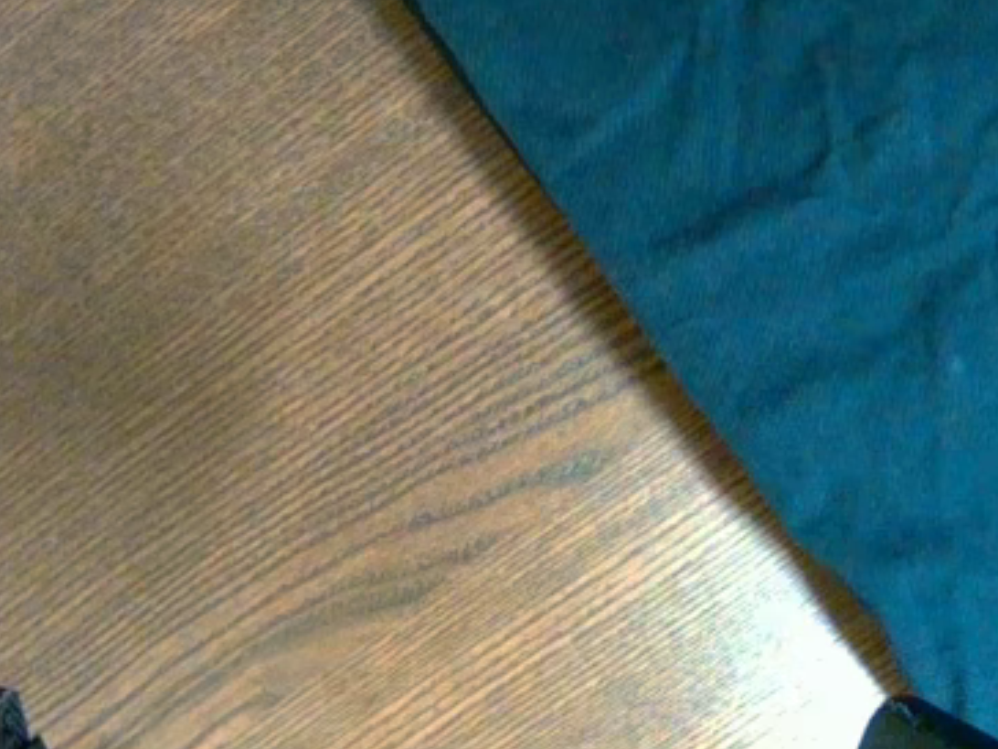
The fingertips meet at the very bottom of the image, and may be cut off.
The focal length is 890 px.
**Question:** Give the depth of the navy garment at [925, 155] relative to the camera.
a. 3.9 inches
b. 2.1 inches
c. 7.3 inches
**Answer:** c.

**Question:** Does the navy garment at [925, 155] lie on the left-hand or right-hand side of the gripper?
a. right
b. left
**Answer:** a.

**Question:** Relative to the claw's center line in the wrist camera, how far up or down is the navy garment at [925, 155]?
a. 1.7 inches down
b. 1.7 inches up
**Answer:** b.

